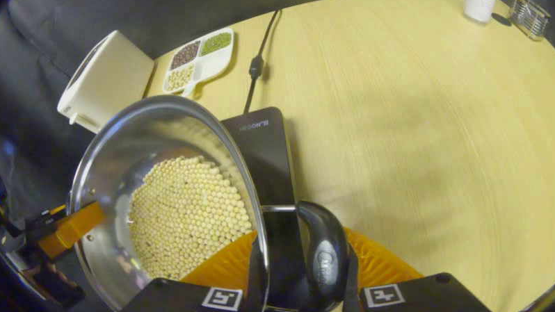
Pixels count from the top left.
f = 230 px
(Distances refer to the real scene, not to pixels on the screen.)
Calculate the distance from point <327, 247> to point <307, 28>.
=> approx. 35 cm
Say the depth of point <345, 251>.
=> approx. 10 cm
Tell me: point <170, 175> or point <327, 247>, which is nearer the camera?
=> point <327, 247>
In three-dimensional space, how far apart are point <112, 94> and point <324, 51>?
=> approx. 35 cm
